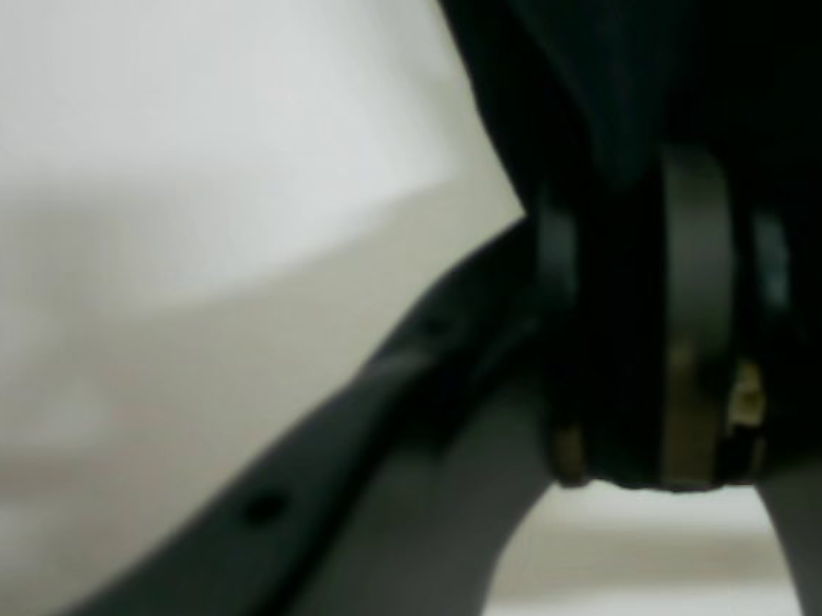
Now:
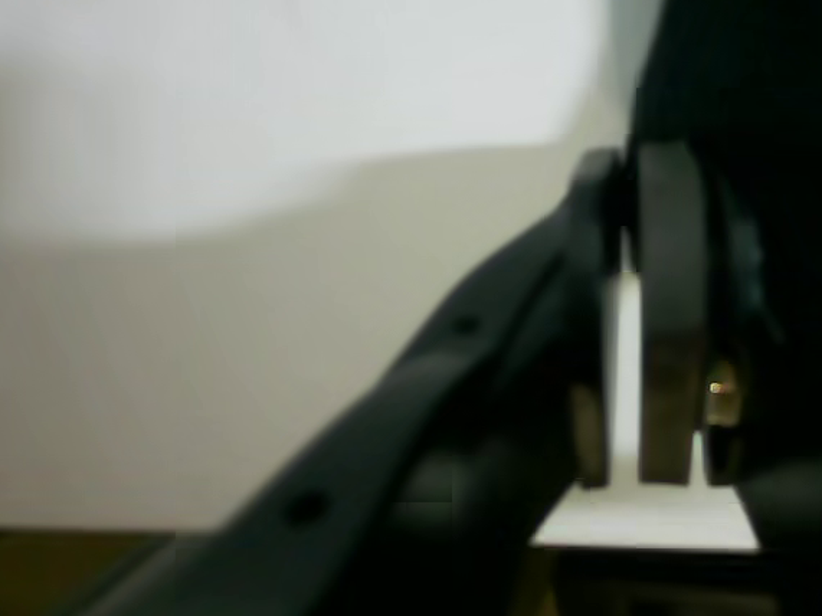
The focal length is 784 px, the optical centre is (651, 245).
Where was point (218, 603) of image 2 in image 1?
on the gripper
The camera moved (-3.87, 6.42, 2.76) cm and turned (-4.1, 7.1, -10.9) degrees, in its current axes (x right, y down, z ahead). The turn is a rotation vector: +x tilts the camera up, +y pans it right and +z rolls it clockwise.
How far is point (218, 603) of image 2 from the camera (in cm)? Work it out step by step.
Match in image 1: it moves with the camera, so can't triangulate
Depth by eye ≈ 5.4 cm
